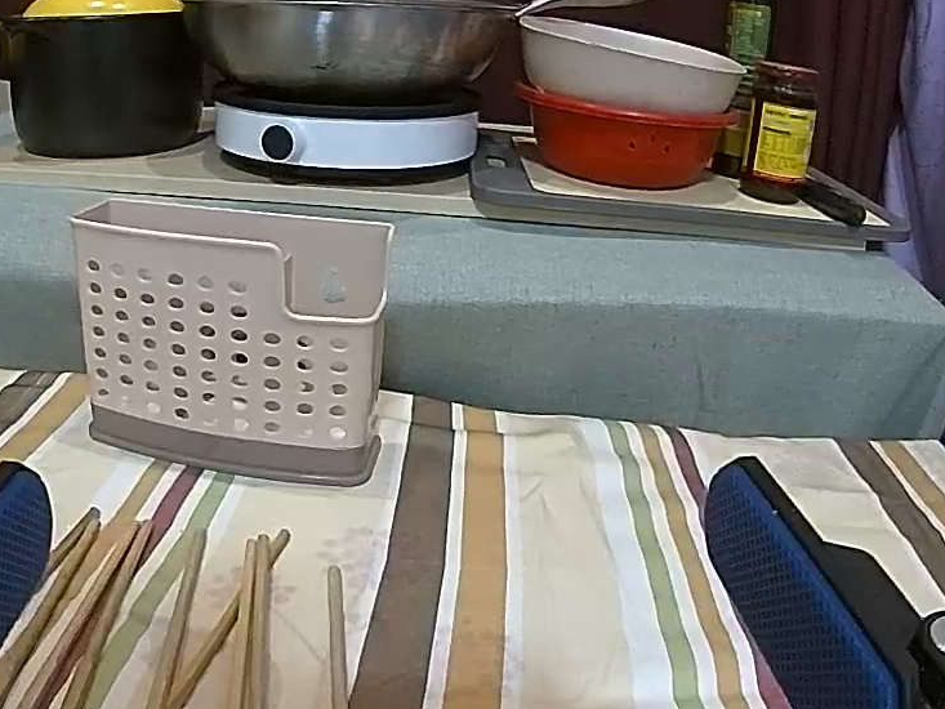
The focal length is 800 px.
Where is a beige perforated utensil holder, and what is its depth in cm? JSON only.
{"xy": [232, 330], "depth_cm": 44.0}
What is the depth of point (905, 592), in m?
0.341
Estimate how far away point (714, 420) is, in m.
0.590
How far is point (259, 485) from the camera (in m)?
0.455
